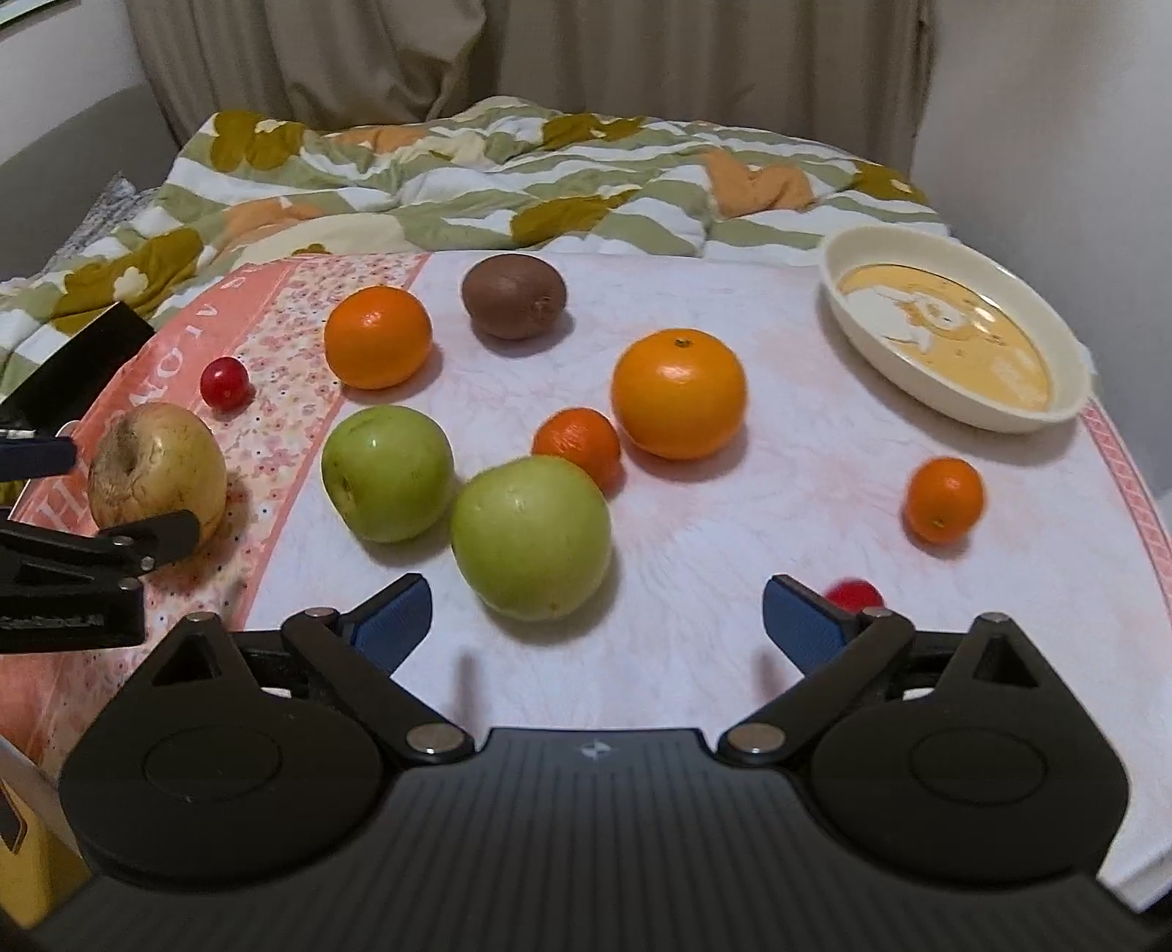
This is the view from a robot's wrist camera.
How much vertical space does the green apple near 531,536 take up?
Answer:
I'd say 1.8 inches.
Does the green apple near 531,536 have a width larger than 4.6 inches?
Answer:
No.
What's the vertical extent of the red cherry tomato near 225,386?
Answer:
Its top is 1.0 inches up.
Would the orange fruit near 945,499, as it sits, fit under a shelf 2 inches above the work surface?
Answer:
Yes.
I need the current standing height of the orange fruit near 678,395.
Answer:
It stands 1.8 inches high.
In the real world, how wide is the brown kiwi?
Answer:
About 2.2 inches.
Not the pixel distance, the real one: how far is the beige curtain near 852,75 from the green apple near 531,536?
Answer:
Close to 60.2 inches.
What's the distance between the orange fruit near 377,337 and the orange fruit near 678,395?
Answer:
About 5.7 inches apart.
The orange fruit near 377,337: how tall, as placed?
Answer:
It stands 1.6 inches high.
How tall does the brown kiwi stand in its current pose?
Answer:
It's 1.4 inches tall.
